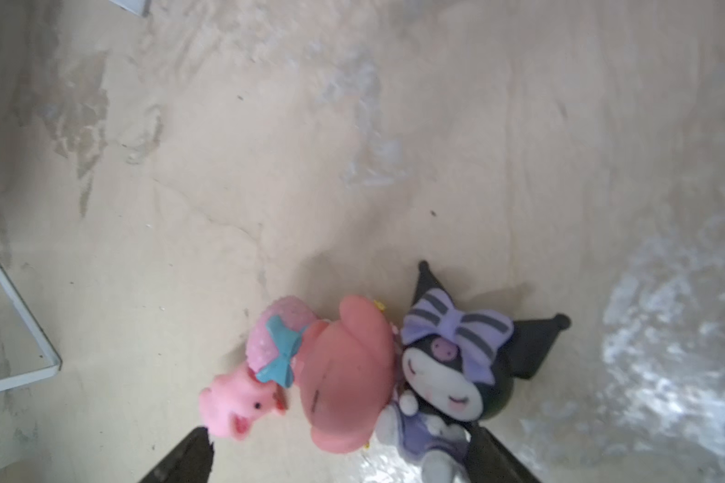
- Ignoring left-right and up-down, how far ahead of the fingers along the gripper's pointing direction is the pink toy near 238,399?
- 0.041 meters.
- aim check on the pink toy near 238,399, tolerance 0.02 meters
- No.
